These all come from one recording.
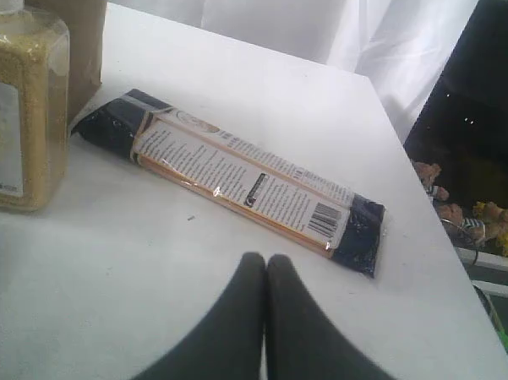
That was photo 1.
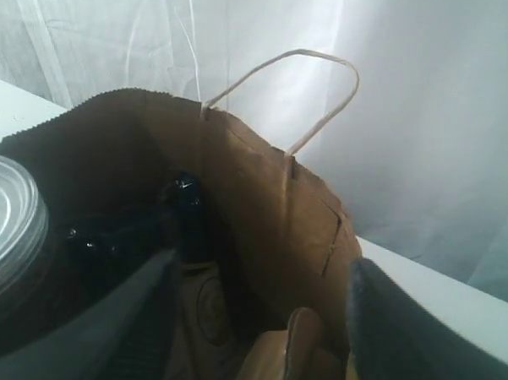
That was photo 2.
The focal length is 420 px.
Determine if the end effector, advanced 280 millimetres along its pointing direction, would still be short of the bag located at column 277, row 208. no
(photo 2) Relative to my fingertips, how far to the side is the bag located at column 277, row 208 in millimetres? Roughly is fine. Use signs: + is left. -7
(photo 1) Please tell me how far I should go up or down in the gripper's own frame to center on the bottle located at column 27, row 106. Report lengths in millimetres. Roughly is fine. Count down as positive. -21
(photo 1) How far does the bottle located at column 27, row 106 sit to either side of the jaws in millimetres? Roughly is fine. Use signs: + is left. +144
